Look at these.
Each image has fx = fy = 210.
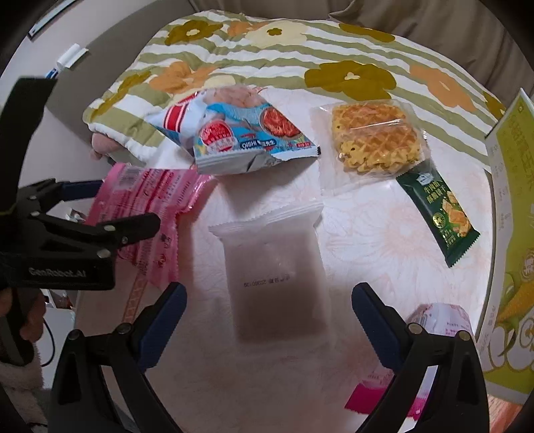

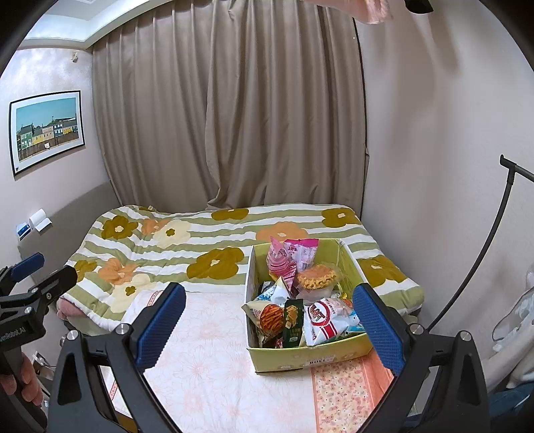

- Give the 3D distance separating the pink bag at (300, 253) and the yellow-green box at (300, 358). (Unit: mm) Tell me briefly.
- About 246mm apart.
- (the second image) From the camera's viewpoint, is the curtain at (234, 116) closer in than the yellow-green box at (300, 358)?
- no
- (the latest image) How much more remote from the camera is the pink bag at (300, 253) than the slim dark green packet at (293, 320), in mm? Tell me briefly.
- by 149mm
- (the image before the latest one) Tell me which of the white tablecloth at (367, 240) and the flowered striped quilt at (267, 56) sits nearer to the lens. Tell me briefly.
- Should be the white tablecloth.
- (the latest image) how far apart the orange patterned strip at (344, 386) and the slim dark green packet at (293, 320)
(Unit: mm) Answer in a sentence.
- It comes to 180mm.
